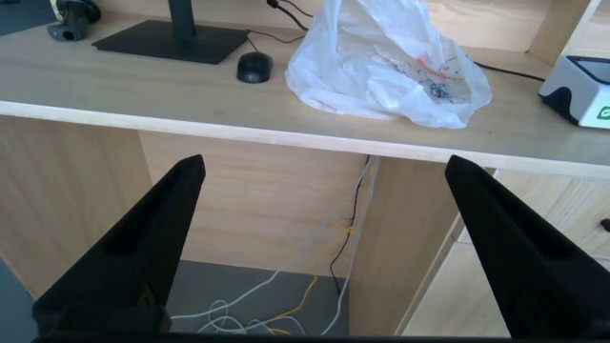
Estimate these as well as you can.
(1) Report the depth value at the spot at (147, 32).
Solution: approx. 59.7 centimetres
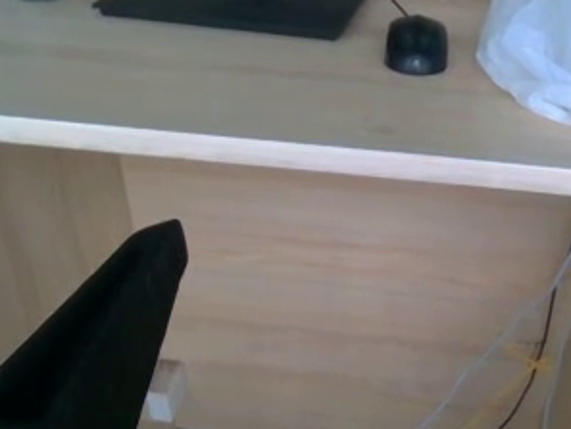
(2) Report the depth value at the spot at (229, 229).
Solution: approx. 100.0 centimetres
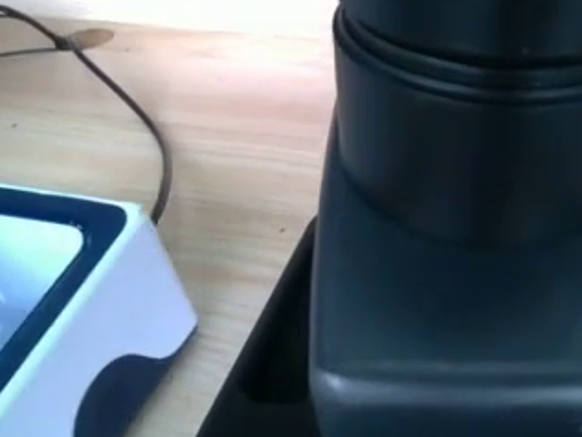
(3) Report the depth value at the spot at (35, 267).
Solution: approx. 21.7 centimetres
